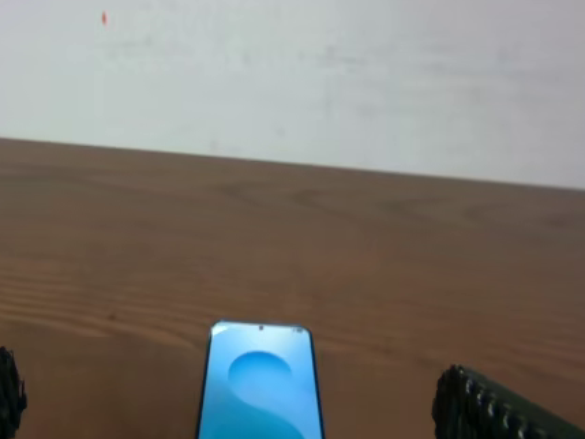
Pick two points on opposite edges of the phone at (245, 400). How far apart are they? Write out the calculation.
Real span ≈ 7.4 cm
Endpoints: (202, 400), (319, 400)
Span in the image = 319 − 202 = 117 px
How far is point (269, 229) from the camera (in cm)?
46.3
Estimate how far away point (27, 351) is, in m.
0.31
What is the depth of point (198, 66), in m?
0.55
